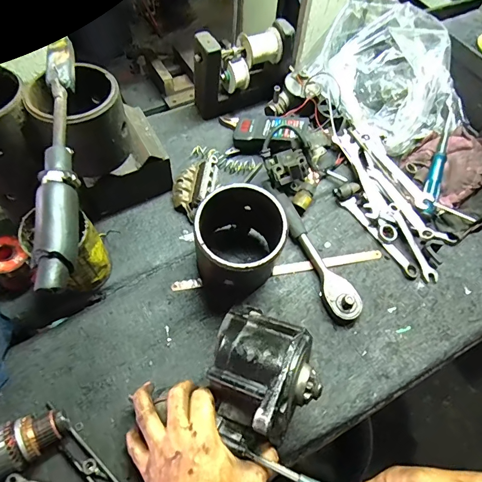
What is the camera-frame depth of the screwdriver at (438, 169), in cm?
58.5
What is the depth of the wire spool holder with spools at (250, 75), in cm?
63.2
